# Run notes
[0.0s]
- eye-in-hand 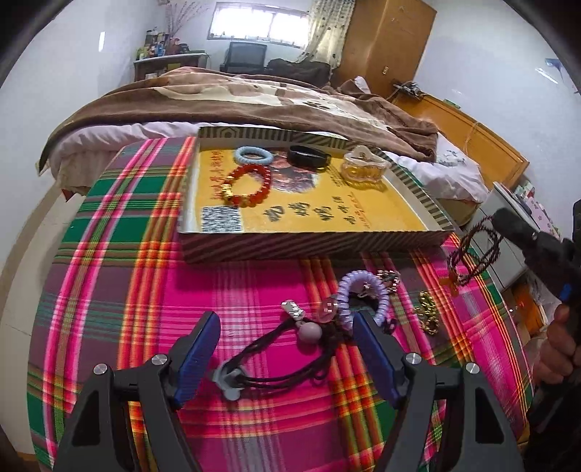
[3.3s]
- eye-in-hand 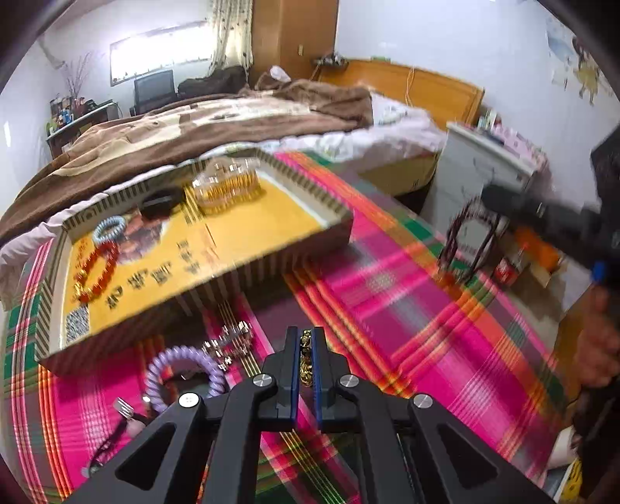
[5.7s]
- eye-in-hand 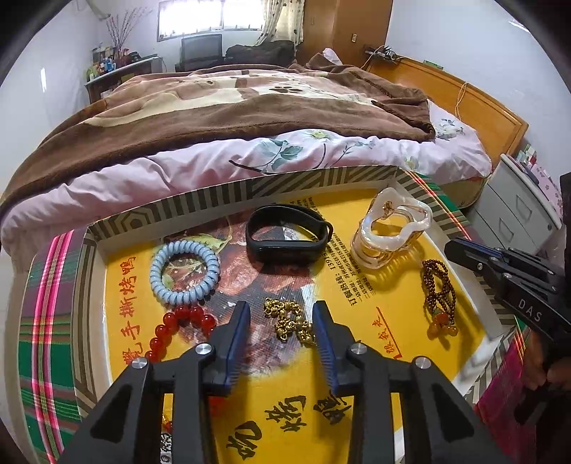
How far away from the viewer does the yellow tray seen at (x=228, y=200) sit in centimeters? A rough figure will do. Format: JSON {"estimate_cm": 18}
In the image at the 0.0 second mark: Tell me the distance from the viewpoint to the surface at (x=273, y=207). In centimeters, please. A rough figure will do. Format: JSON {"estimate_cm": 23}
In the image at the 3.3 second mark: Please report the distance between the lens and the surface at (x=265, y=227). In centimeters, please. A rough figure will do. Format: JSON {"estimate_cm": 24}
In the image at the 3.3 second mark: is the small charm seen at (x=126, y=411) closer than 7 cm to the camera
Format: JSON {"estimate": false}
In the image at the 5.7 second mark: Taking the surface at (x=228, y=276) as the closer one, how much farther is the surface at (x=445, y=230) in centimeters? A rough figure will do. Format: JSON {"estimate_cm": 3}
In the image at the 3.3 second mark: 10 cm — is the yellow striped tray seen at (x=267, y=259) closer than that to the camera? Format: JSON {"estimate": false}
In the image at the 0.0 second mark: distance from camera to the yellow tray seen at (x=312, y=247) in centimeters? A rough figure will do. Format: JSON {"estimate_cm": 18}
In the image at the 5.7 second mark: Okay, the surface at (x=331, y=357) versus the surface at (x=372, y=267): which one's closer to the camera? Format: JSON {"estimate": "surface at (x=331, y=357)"}
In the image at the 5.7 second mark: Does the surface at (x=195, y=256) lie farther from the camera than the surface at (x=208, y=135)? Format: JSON {"estimate": false}
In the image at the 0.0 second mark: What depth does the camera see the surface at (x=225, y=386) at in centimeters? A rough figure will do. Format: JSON {"estimate_cm": 11}
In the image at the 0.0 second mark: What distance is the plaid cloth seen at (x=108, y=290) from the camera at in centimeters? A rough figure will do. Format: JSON {"estimate_cm": 13}
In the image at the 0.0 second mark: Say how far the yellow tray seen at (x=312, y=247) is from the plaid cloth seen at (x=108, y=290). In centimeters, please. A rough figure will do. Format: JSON {"estimate_cm": 17}
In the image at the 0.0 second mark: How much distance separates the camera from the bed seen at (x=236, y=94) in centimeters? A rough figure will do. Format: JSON {"estimate_cm": 74}
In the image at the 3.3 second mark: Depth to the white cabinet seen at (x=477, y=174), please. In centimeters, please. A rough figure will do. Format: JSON {"estimate_cm": 70}
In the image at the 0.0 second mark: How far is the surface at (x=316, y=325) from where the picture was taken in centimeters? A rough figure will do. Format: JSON {"estimate_cm": 14}
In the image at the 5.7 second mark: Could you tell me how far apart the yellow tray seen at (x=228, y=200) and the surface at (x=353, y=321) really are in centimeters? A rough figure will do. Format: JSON {"estimate_cm": 13}
